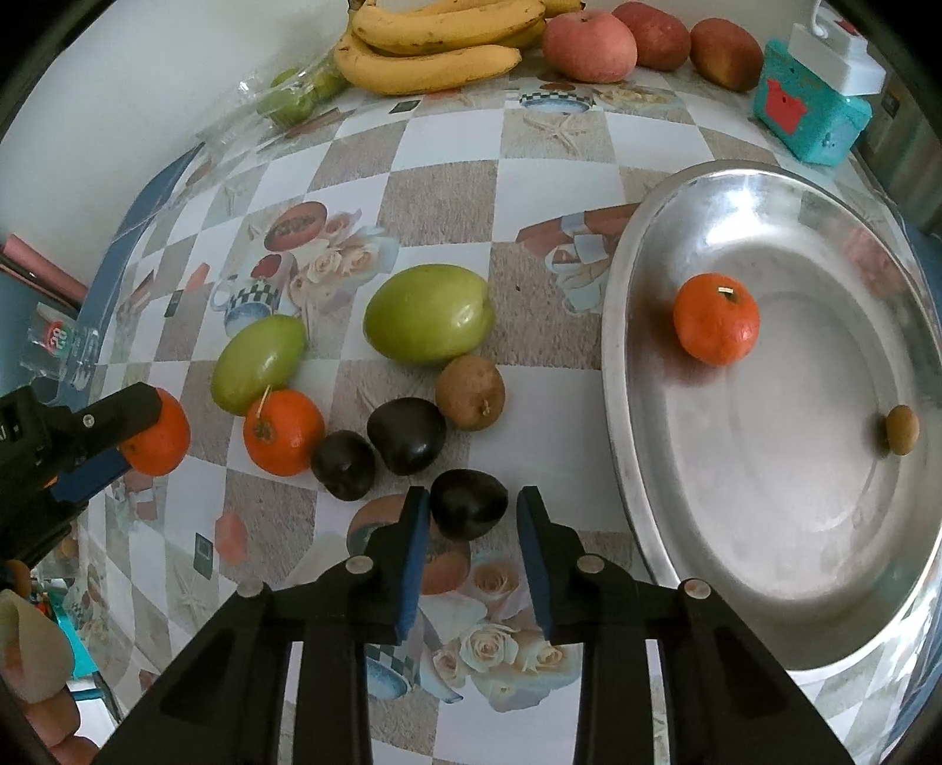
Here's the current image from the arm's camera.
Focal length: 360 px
The small brown fruit @ <469, 389> is roughly 23mm across.
Between the small orange @ <714, 312> and the tangerine @ <282, 428>, the more distant from the lens is the tangerine.
